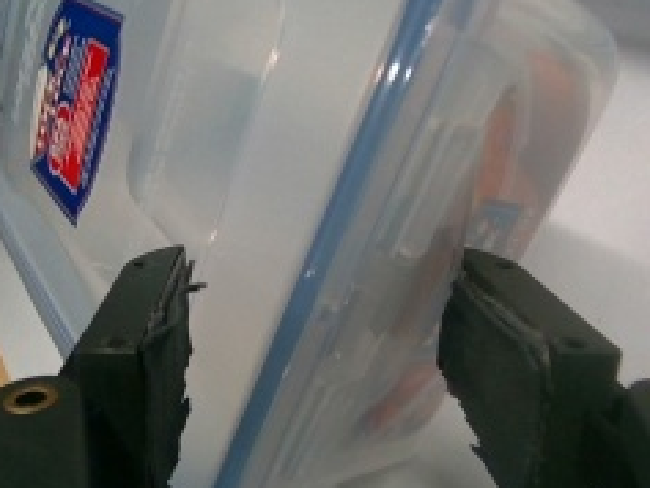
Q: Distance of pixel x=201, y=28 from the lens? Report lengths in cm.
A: Around 12.2 centimeters.
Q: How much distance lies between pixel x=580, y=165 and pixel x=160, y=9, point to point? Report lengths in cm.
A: Just about 12.1 centimeters.
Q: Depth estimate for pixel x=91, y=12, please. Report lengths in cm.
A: Somewhere near 17.0 centimeters.
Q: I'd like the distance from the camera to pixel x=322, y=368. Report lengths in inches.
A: It's roughly 3.6 inches from the lens.
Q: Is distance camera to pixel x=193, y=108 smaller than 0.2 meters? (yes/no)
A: yes
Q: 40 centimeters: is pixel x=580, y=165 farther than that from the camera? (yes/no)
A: no
